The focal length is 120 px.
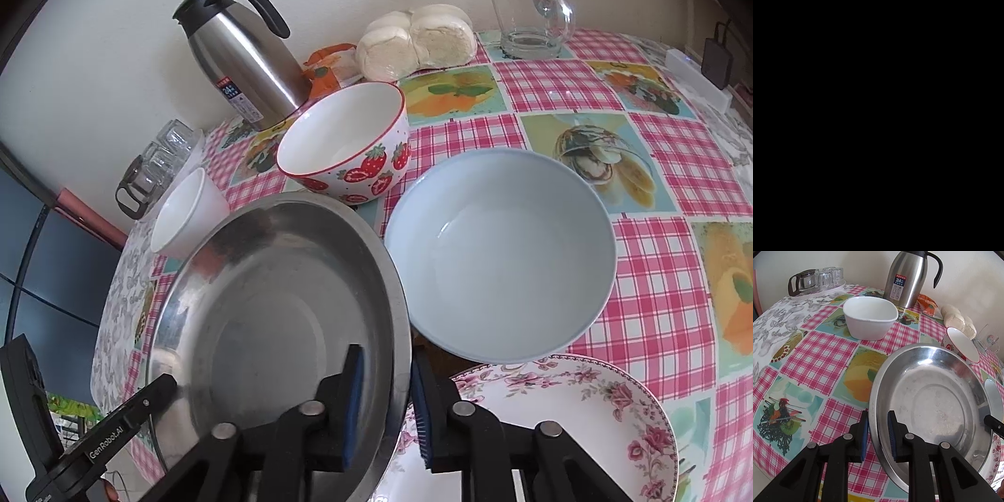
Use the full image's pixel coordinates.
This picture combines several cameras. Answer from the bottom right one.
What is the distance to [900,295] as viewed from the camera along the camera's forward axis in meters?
0.329

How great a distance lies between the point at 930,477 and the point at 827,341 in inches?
10.26

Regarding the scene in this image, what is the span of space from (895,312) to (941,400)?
0.192 meters

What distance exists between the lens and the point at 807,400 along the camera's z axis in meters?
0.158

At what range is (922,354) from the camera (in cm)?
18.3

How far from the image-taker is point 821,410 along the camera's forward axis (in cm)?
15.6

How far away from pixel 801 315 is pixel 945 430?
44.5 cm

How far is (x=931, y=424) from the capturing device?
15.0 centimetres

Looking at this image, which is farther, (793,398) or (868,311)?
(868,311)

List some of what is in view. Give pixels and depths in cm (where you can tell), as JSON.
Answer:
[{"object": "glass pot", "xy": [815, 282]}, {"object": "white square bowl", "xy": [871, 316]}, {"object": "checked tablecloth", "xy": [819, 359], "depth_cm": 20.0}, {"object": "strawberry bowl", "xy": [962, 346], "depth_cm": 26.3}, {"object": "steel thermos", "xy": [906, 278]}, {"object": "steel plate", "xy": [931, 398], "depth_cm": 17.1}]

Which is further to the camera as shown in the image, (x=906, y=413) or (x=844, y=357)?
(x=844, y=357)

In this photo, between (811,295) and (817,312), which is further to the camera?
(811,295)

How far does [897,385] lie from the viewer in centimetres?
16.5

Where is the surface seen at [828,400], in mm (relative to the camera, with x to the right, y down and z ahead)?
(-76, 36, 166)

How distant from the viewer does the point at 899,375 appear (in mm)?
171

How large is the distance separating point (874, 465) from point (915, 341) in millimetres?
270

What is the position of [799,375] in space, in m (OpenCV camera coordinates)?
(-0.139, -0.004, 0.176)

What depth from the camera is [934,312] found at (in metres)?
0.350
